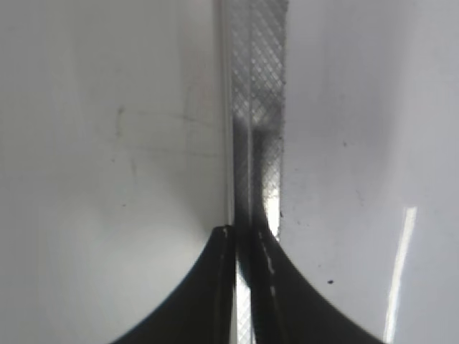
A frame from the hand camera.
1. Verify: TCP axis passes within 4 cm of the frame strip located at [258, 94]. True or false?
False.
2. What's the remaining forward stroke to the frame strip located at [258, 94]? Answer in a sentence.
The frame strip located at [258, 94] lies ahead of the gripper tips, along the gripper axis, by 1.1 cm.
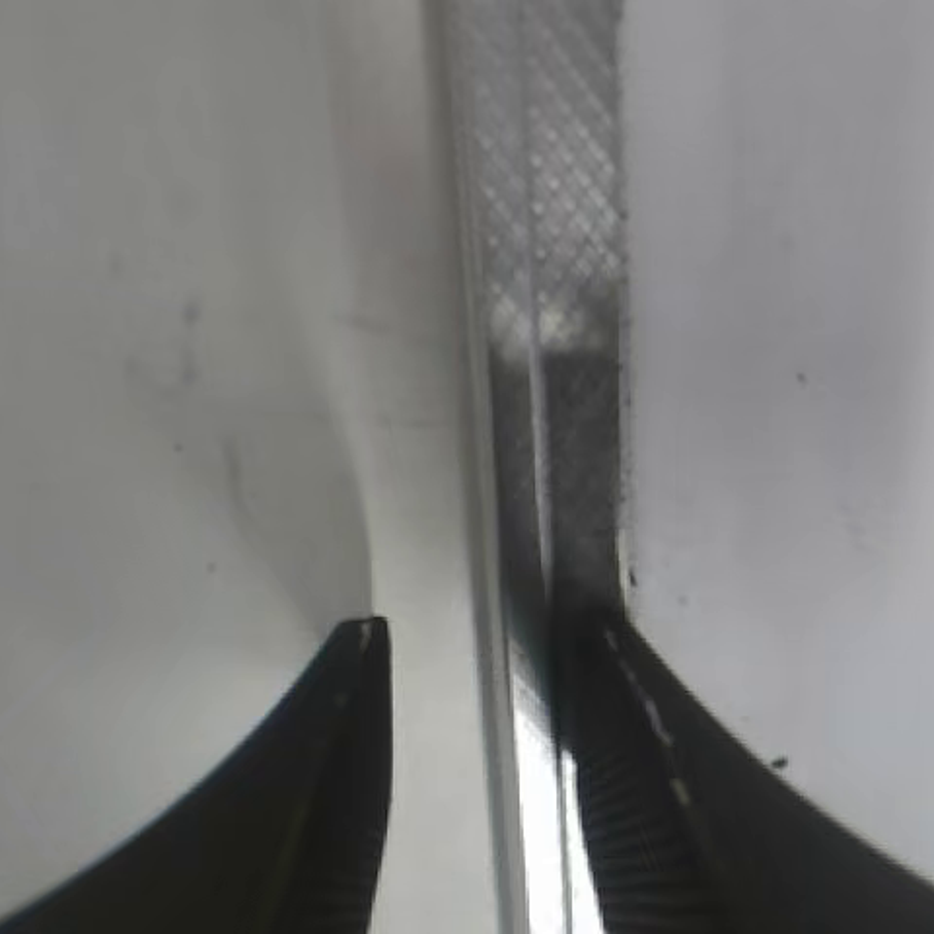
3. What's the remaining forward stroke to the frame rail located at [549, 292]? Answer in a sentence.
The frame rail located at [549, 292] lies ahead of the gripper tips, along the gripper axis, by 1.2 cm.
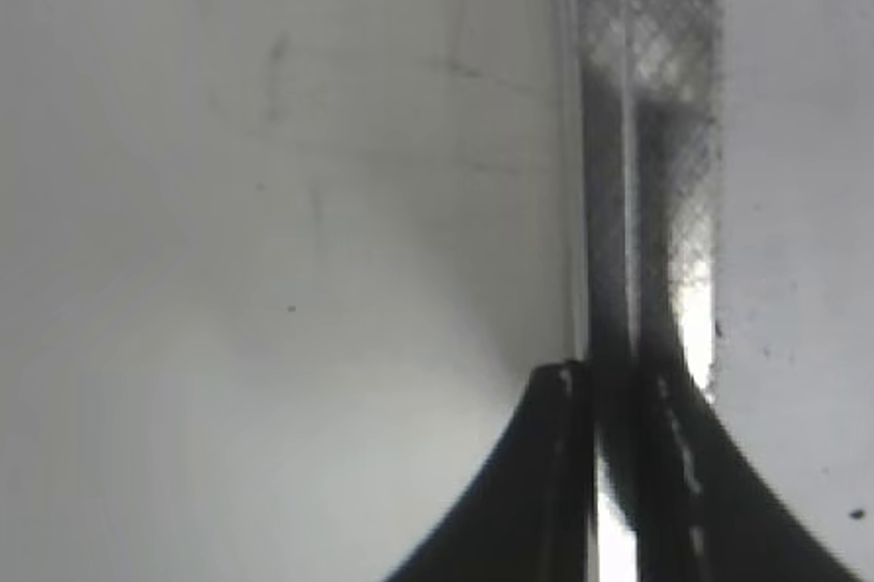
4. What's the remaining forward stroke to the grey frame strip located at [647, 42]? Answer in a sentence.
The grey frame strip located at [647, 42] lies ahead of the gripper tips, along the gripper axis, by 1.2 cm.
